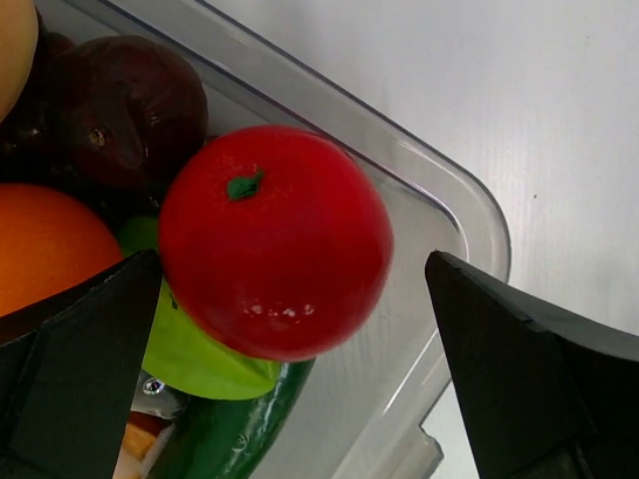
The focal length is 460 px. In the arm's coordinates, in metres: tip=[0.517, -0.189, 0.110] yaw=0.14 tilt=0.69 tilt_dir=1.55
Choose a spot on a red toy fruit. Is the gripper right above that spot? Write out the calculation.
Red toy fruit: pixel (275, 239)
Spot straight below the gripper: (296, 264)
Offset right in the image ≈ -0.008 m
Offset up in the image ≈ 0.015 m
Image right, in the arm's axes = (cos(yaw), sin(yaw)) = (cos(0.14), sin(0.14)) = (0.990, 0.140)
Image up, in the arm's axes = (-sin(yaw), cos(yaw)) = (-0.140, 0.990)
Move = offset right × image right + offset up × image up = -0.008 × (0.990, 0.140) + 0.015 × (-0.140, 0.990) = (-0.010, 0.014) m
Goal = tip + move = (0.517, -0.189) + (-0.010, 0.014) = (0.507, -0.175) m
Distance to move = √((-0.010)² + 0.014²) = 0.017 m
Lined up (within 0.02 m)? 0.017 < 0.02, so yes
